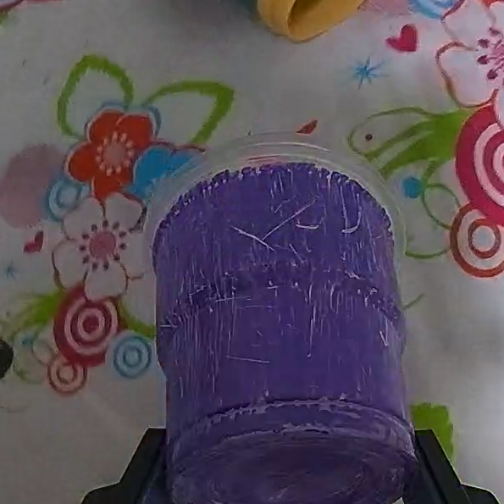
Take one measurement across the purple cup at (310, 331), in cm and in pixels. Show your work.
Physical size ≈ 5.6 cm
Endpoints: (157, 343), (404, 324)
Apparent size = sqrt((404 - 157)^2 + (343 - 324)^2) = 248 px
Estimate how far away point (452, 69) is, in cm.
20.7
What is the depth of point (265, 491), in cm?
10.2
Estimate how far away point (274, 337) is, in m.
0.10
